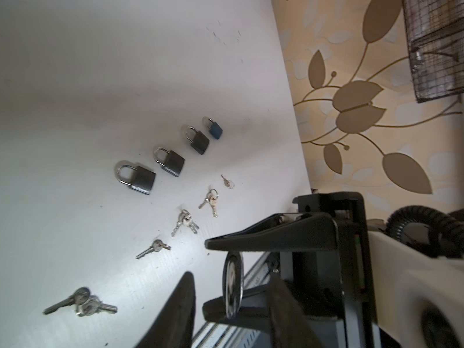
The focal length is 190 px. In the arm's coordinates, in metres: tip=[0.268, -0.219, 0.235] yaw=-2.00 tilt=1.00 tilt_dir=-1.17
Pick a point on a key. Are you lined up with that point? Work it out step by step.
Key: at (79, 297)
Going straight down, the gripper lands at: (101, 245)
Gap right in the picture ≈ -0.016 m
Gap up in the picture ≈ -0.052 m
Picture right, in the arm's axes = (cos(yaw), sin(yaw)) = (cos(-2.00), sin(-2.00)) = (-0.416, -0.909)
Picture up, in the arm's axes = (-sin(yaw), cos(yaw)) = (0.909, -0.416)
Move = gap right × picture right + gap up × picture up = -0.016 × (-0.416, -0.909) + (-0.052) × (0.909, -0.416) = (-0.041, 0.036) m
Target = tip + move = (0.268, -0.219) + (-0.041, 0.036) = (0.227, -0.183) m
Distance to move = √((-0.041)² + 0.036²) = 0.055 m
Lined up (within 0.02 m)? 0.055 ≥ 0.02, so no
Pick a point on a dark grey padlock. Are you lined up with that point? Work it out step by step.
Dark grey padlock: at (200, 141)
Going straight down, the gripper lands at: (101, 245)
Gap right in the picture ≈ 0.135 m
Gap up in the picture ≈ 0.159 m
Picture right, in the arm's axes = (cos(yaw), sin(yaw)) = (cos(-2.00), sin(-2.00)) = (-0.416, -0.909)
Picture up, in the arm's axes = (-sin(yaw), cos(yaw)) = (0.909, -0.416)
Move = gap right × picture right + gap up × picture up = 0.135 × (-0.416, -0.909) + 0.159 × (0.909, -0.416) = (0.088, -0.189) m
Target = tip + move = (0.268, -0.219) + (0.088, -0.189) = (0.356, -0.408) m
Distance to move = √(0.088² + (-0.189)²) = 0.208 m
Lined up (within 0.02 m)? 0.208 ≥ 0.02, so no
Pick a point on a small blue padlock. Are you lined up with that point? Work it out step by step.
Small blue padlock: at (210, 123)
Going straight down, the gripper lands at: (101, 245)
Gap right in the picture ≈ 0.162 m
Gap up in the picture ≈ 0.203 m
Picture right, in the arm's axes = (cos(yaw), sin(yaw)) = (cos(-2.00), sin(-2.00)) = (-0.416, -0.909)
Picture up, in the arm's axes = (-sin(yaw), cos(yaw)) = (0.909, -0.416)
Move = gap right × picture right + gap up × picture up = 0.162 × (-0.416, -0.909) + 0.203 × (0.909, -0.416) = (0.117, -0.232) m
Target = tip + move = (0.268, -0.219) + (0.117, -0.232) = (0.385, -0.451) m
Distance to move = √(0.117² + (-0.232)²) = 0.260 m
Lined up (within 0.02 m)? 0.260 ≥ 0.02, so no
